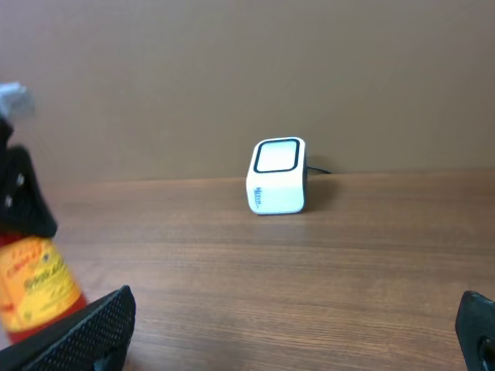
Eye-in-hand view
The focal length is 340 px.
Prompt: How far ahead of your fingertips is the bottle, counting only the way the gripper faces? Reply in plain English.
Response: It's 13.8 cm.

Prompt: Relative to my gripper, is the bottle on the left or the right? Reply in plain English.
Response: Pretty sure it's left.

